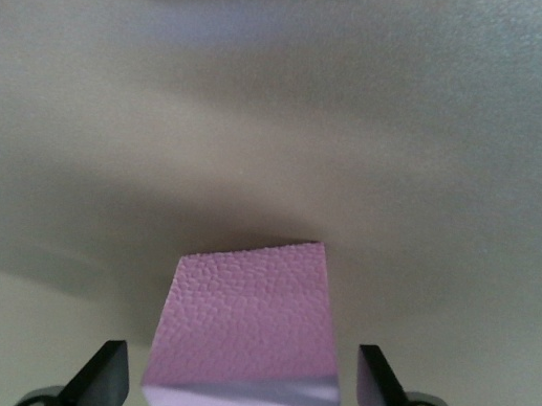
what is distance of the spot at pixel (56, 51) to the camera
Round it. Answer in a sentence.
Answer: From where the picture was taken, the spot at pixel (56, 51) is about 12 cm away.
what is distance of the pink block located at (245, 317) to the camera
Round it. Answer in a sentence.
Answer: From where the picture was taken, the pink block located at (245, 317) is about 13 cm away.
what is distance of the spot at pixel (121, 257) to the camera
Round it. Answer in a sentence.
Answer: From where the picture was taken, the spot at pixel (121, 257) is about 17 cm away.
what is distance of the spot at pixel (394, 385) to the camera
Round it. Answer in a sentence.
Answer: From where the picture was taken, the spot at pixel (394, 385) is about 12 cm away.
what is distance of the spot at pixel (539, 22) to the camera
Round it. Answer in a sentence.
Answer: From where the picture was taken, the spot at pixel (539, 22) is about 12 cm away.
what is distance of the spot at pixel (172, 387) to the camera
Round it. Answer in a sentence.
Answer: From where the picture was taken, the spot at pixel (172, 387) is about 12 cm away.
